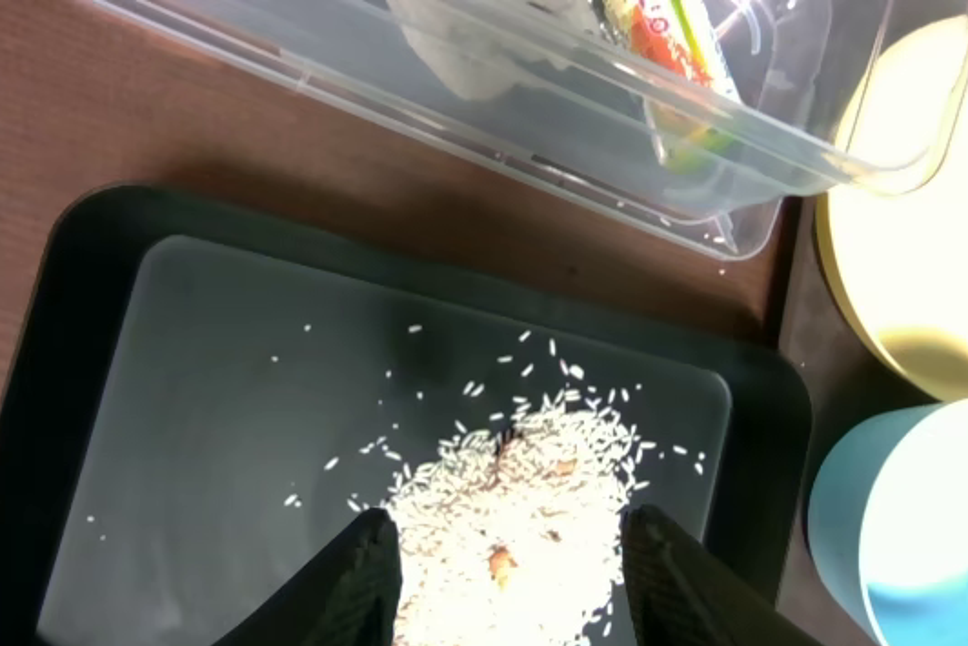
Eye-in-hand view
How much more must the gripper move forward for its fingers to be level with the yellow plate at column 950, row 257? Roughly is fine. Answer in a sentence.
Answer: The along-axis distance from the fingertips to the yellow plate at column 950, row 257 works out to 8 in.
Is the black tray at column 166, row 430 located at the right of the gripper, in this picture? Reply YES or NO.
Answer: NO
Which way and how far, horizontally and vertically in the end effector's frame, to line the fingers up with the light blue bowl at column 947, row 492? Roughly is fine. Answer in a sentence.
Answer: To line the gripper up with the light blue bowl at column 947, row 492 in its own frame, it should move 8 in right and 5 in down.
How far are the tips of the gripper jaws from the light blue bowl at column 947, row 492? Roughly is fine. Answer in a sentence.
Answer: The separation between the fingertips and the light blue bowl at column 947, row 492 measures 11 in.
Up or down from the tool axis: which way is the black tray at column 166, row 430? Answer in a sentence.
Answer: In the end effector's frame, pointing straight at the black tray at column 166, row 430 requires the gripper to move down.
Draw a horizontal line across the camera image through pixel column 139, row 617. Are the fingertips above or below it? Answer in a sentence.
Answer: In the camera image, the fingertips are above pixel column 139, row 617.
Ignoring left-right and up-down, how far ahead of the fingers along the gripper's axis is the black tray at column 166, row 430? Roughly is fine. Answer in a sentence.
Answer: Ignoring sideways offset, the black tray at column 166, row 430 is ahead of the fingertips along the tool axis by 4 in.
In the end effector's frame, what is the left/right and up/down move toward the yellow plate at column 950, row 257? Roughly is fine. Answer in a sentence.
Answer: To line the gripper up with the yellow plate at column 950, row 257 in its own frame, it should move 9 in right and 1 in down.
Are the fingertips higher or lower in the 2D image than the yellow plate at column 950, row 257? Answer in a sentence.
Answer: The fingertips are lower in the 2D image.
